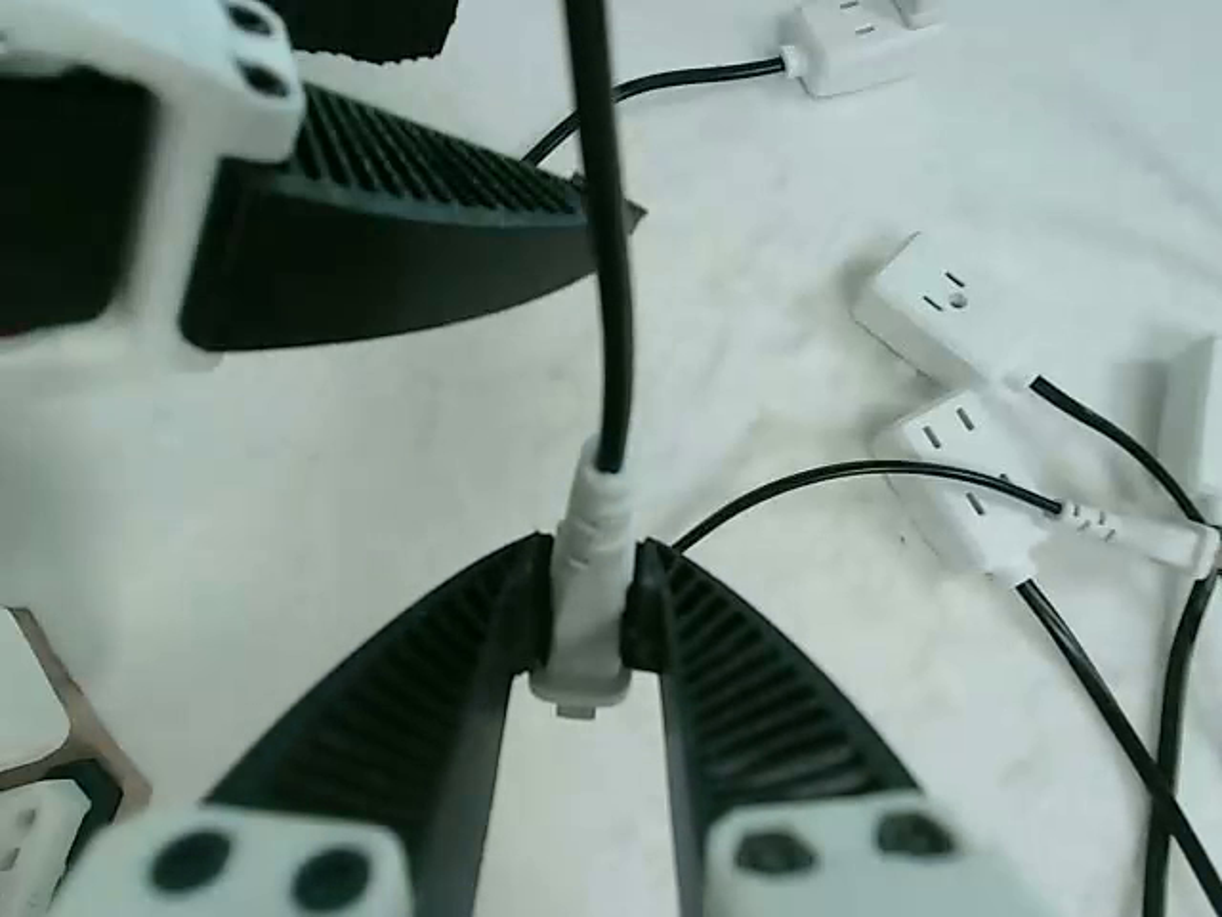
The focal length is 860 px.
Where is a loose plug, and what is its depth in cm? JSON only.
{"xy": [1131, 541], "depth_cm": 26.0}
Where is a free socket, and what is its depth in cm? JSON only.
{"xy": [940, 304], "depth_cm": 27.4}
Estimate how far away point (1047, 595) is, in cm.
25.5
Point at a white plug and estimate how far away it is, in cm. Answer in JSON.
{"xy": [587, 660], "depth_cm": 12.9}
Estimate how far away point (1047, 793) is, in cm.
23.7
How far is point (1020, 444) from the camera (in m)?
0.271
